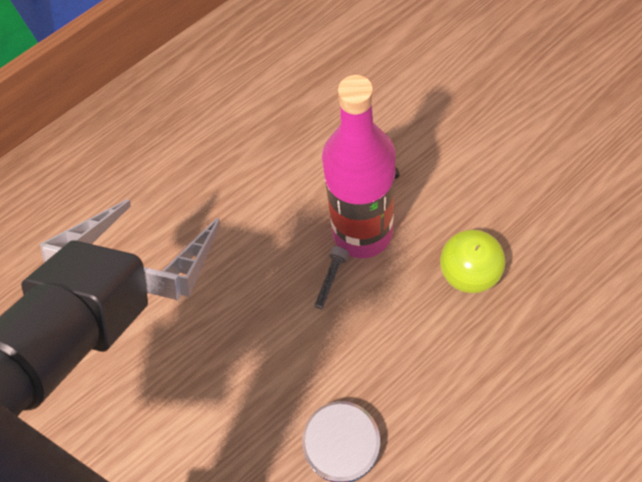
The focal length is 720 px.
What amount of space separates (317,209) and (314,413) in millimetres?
268

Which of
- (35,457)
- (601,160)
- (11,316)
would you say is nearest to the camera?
(35,457)

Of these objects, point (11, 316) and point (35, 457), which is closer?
point (35, 457)

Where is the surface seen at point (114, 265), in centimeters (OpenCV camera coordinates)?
(-16.2, 1.9, 56.8)

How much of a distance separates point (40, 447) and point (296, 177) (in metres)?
0.624

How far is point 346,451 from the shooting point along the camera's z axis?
77.5 cm

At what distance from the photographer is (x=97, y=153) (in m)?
0.993

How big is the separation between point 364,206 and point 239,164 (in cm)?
26.0

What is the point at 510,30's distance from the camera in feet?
3.364

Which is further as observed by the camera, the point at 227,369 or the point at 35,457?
the point at 227,369

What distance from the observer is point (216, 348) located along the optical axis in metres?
0.869

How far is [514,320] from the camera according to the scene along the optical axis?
0.856 m

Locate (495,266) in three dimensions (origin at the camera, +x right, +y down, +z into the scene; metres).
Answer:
(0.198, 0.028, 0.822)

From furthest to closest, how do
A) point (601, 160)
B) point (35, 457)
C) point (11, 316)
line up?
point (601, 160) → point (11, 316) → point (35, 457)

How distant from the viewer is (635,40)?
1.003 meters

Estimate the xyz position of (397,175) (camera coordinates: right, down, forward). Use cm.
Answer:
(9.9, -8.4, 93.4)

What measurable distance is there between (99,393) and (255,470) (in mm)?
210

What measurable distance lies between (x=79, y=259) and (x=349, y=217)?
12.63 inches

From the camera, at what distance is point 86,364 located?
87.3 cm

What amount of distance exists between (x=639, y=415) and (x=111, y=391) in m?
0.604

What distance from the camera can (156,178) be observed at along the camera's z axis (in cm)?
97.1

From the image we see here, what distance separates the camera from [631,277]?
86.7cm

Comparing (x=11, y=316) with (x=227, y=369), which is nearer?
(x=11, y=316)
